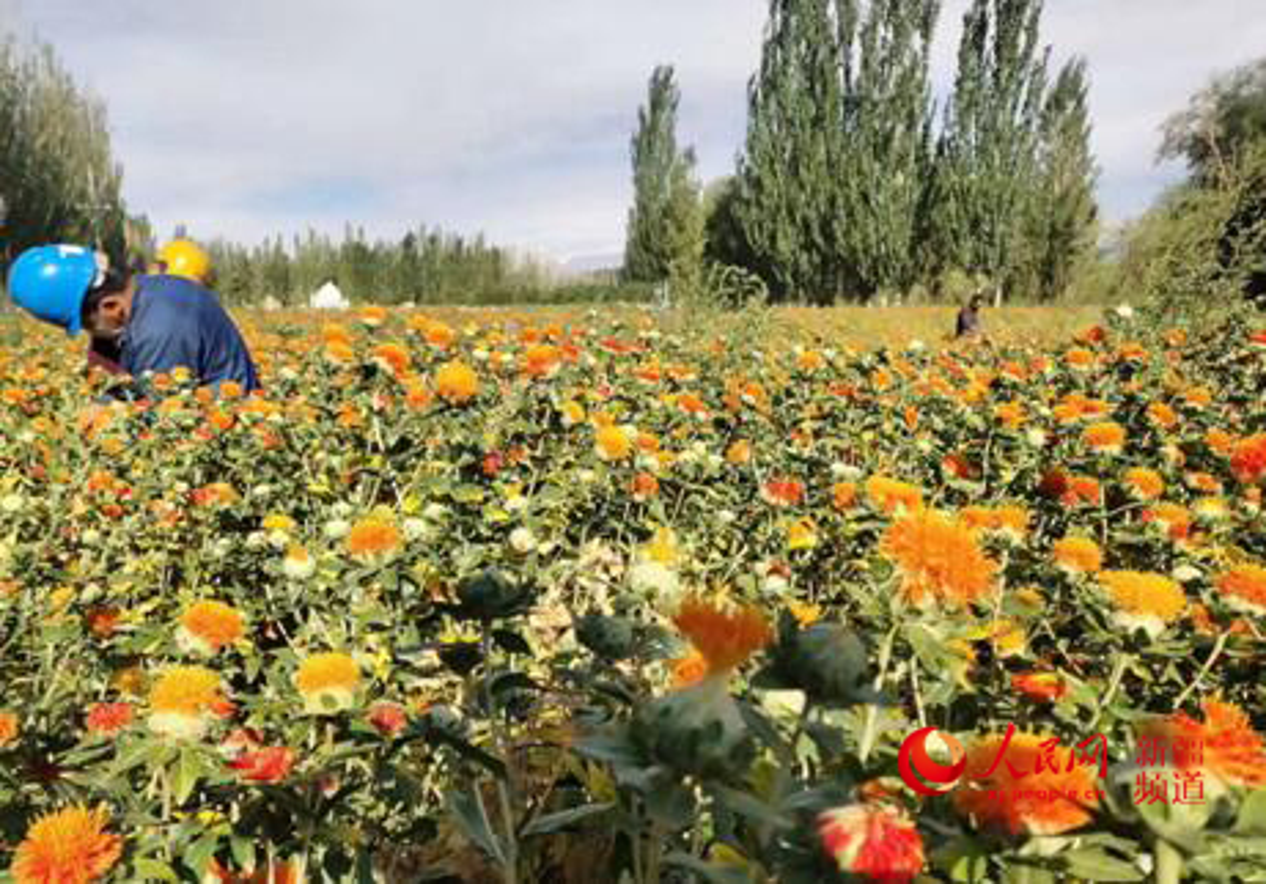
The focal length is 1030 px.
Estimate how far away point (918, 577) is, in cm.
173.5
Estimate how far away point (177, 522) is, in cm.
281.7
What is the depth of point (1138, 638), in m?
1.902
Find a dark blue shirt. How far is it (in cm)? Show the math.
Position in the image: (185, 333)
Endpoints: (133, 306), (256, 377)
Span in pixels = sqrt((256 - 133)^2 + (377 - 306)^2) = 142 px
True span ≈ 55.9 cm
Distance from the camera = focal length * true span / span in pixels = 1030 * 55.9 / 142 = 405.5 cm
